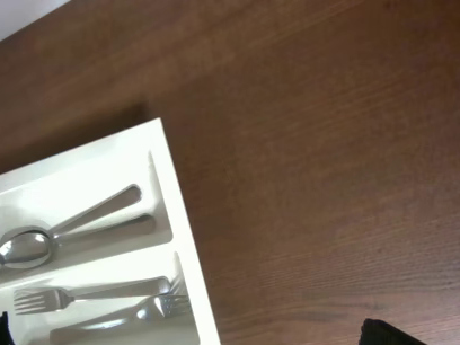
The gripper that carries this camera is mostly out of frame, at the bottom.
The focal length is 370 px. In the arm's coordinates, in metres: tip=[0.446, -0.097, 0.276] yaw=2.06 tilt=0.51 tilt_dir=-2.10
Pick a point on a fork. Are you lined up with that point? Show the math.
Fork: at (41, 299)
Going straight down, the gripper lands at: (262, 237)
Error right in the picture ≈ -0.255 m
Error up in the picture ≈ -0.081 m
Picture right, in the arm's axes = (cos(yaw), sin(yaw)) = (cos(2.06), sin(2.06)) = (-0.470, 0.883)
Picture up, in the arm's axes = (-sin(yaw), cos(yaw)) = (-0.883, -0.470)
Move = error right * picture right + error up * picture up = -0.255 * (-0.470, 0.883) + (-0.081) * (-0.883, -0.470) = (0.191, -0.187) m
Goal = tip + move = (0.446, -0.097) + (0.191, -0.187) = (0.637, -0.284) m
Length of the move = sqrt(0.191^2 + (-0.187)^2) = 0.267 m
Lined up (within 0.02 m)? 0.267 >= 0.02, so no
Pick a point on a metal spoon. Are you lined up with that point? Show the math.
Metal spoon: at (31, 242)
Going straight down, the gripper lands at: (262, 237)
Error right in the picture ≈ -0.262 m
Error up in the picture ≈ -0.013 m
Picture right, in the arm's axes = (cos(yaw), sin(yaw)) = (cos(2.06), sin(2.06)) = (-0.470, 0.883)
Picture up, in the arm's axes = (-sin(yaw), cos(yaw)) = (-0.883, -0.470)
Move = error right * picture right + error up * picture up = -0.262 * (-0.470, 0.883) + (-0.013) * (-0.883, -0.470) = (0.135, -0.225) m
Goal = tip + move = (0.446, -0.097) + (0.135, -0.225) = (0.581, -0.322) m
Length of the move = sqrt(0.135^2 + (-0.225)^2) = 0.262 m
Lined up (within 0.02 m)? 0.262 >= 0.02, so no
